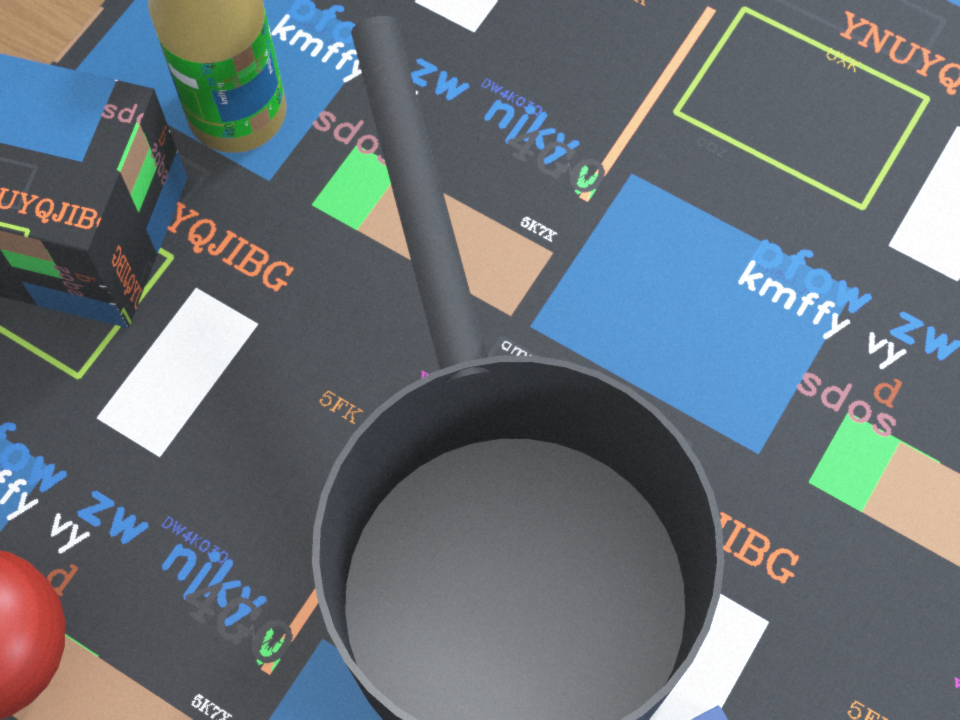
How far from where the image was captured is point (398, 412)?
664 millimetres

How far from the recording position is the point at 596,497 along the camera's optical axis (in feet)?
2.397

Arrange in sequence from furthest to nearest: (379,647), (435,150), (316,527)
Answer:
(435,150) > (379,647) > (316,527)

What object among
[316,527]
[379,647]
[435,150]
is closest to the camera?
[316,527]

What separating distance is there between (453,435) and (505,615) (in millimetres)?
88

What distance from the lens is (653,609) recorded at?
27.92 inches

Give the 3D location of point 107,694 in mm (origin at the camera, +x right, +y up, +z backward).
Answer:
(-171, -154, -700)

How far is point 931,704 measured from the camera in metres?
0.695

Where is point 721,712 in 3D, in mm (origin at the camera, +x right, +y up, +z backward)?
(107, -156, -675)

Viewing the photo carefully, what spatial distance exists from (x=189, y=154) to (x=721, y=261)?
28.7 centimetres

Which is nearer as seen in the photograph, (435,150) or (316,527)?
(316,527)

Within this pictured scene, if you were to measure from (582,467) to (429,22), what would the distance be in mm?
273

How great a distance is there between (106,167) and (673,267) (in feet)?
0.939

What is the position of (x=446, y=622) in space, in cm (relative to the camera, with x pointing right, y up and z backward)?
(-1.6, -12.2, -70.8)

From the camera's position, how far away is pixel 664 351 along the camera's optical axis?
764 mm

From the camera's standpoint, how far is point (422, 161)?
681 mm

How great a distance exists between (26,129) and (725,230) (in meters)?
0.351

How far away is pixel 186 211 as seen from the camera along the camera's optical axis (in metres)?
0.798

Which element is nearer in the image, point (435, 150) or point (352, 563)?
point (352, 563)

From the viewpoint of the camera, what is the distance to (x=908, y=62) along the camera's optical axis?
83.0cm

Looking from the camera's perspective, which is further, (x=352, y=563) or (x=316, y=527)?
(x=352, y=563)

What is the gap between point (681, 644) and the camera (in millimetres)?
698

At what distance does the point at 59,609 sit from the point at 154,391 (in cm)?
12.8
